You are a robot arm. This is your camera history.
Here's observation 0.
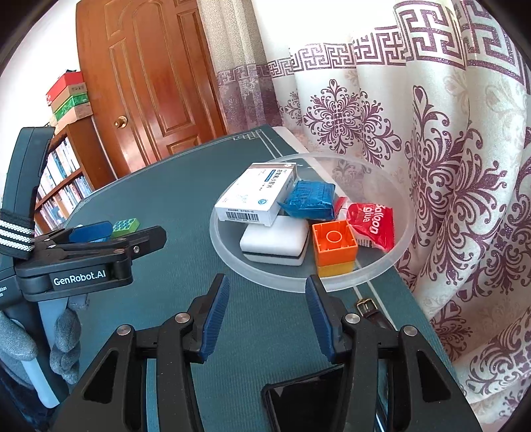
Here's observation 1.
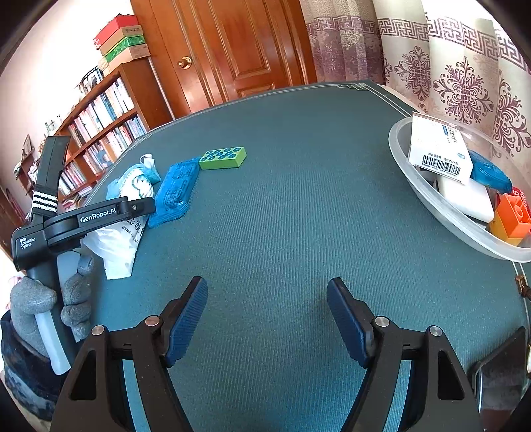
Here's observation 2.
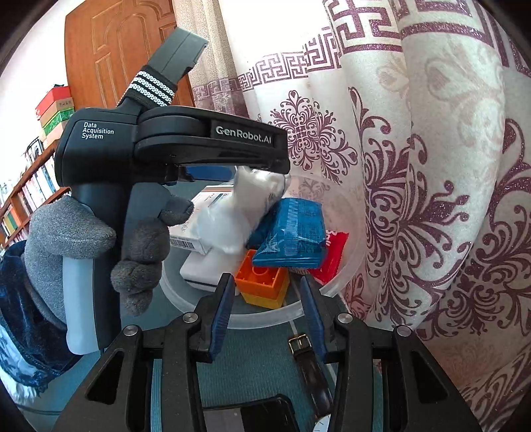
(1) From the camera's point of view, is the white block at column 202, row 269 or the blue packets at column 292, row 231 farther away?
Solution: white block
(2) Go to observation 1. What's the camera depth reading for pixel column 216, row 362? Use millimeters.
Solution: 112
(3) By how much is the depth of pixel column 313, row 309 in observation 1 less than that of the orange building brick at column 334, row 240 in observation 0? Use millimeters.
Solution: 39
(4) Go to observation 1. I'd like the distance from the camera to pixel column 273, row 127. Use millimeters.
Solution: 307
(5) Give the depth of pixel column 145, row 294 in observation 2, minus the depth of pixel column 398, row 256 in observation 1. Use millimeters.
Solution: -22
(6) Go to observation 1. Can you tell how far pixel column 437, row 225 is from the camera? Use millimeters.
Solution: 130
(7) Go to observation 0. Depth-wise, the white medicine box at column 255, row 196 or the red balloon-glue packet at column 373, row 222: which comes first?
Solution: red balloon-glue packet
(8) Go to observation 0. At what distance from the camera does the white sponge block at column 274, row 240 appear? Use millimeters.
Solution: 186
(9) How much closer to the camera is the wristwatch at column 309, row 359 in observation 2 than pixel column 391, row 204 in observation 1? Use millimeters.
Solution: 38
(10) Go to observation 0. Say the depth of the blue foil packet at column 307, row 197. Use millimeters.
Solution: 193
